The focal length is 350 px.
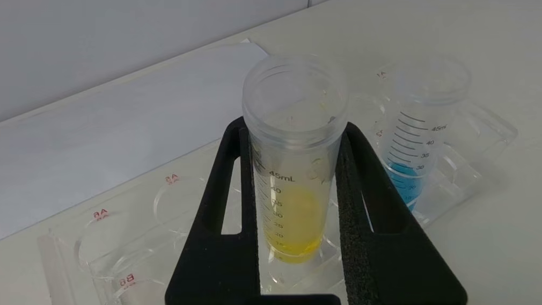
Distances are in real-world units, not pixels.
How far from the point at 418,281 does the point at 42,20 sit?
30.1cm

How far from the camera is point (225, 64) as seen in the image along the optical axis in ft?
1.074

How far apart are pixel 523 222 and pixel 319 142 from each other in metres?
0.217

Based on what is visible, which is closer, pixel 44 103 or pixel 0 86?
pixel 0 86

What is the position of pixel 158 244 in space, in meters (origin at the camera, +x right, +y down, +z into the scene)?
(-0.073, 0.059, 0.223)

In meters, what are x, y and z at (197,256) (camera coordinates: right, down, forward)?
(-0.016, 0.022, 0.075)

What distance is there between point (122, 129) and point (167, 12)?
0.114 m

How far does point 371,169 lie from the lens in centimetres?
10.0

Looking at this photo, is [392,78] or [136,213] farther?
[392,78]

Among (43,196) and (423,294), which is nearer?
(423,294)

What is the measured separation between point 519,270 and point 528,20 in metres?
0.311

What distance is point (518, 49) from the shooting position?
0.357 m

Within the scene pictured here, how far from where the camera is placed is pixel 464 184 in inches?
10.18

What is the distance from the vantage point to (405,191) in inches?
7.29

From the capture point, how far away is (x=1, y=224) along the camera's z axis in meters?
0.228

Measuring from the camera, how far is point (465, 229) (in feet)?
0.781

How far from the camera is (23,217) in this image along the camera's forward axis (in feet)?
0.759
